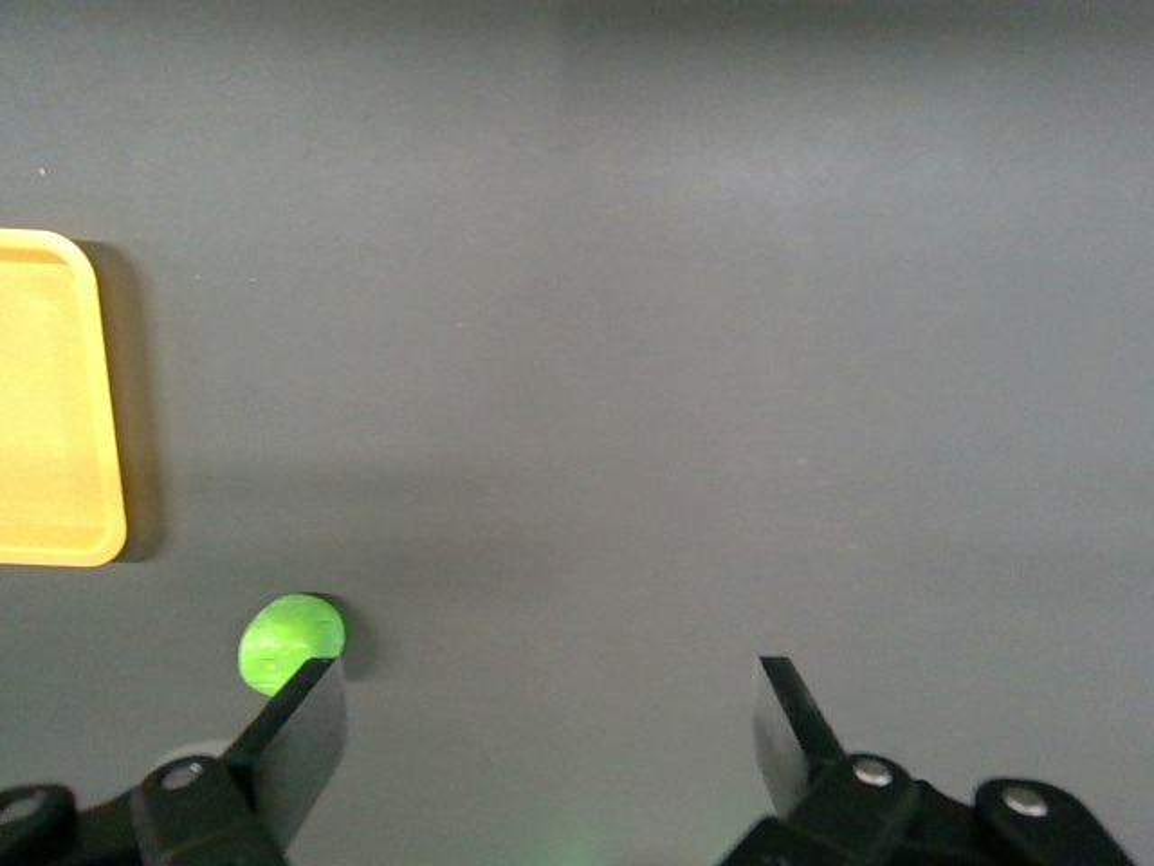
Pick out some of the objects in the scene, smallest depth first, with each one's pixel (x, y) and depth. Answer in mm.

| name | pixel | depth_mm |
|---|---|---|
| green ball | [293, 630] | 550 |
| yellow plastic tray | [60, 479] | 577 |

